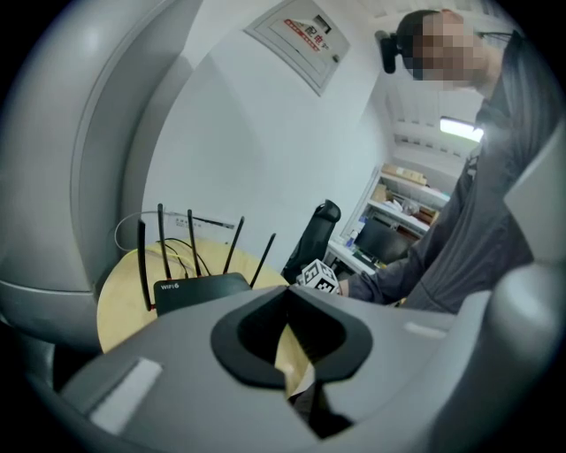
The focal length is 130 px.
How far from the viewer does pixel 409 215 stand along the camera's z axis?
1.460m

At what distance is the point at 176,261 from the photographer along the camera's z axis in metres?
0.349

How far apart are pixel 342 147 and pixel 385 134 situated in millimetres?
1330

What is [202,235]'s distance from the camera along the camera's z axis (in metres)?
0.529

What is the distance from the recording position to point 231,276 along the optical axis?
0.369m

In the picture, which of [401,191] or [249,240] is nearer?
[249,240]

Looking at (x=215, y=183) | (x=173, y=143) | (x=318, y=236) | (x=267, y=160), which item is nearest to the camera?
(x=173, y=143)

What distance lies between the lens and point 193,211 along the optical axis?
486 millimetres

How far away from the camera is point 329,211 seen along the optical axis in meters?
1.125

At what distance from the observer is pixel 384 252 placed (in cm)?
121.7

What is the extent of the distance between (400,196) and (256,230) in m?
2.129

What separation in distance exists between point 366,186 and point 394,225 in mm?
792

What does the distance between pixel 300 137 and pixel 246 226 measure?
1.716 ft

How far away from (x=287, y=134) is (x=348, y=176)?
95.3 cm

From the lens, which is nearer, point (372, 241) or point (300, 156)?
point (300, 156)

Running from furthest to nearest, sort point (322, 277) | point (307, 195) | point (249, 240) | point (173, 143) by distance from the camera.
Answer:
point (307, 195) > point (249, 240) > point (173, 143) > point (322, 277)

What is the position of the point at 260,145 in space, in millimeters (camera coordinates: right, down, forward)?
(-101, -338, 512)

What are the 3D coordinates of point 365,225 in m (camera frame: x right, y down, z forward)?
(0.941, 0.001, 1.406)

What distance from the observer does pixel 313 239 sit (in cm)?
120.4

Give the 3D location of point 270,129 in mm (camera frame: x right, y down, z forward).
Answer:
(-60, -409, 498)

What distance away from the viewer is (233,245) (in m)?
0.357

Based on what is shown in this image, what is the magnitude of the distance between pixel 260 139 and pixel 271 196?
27.3 centimetres

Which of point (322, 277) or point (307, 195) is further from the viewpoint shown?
point (307, 195)
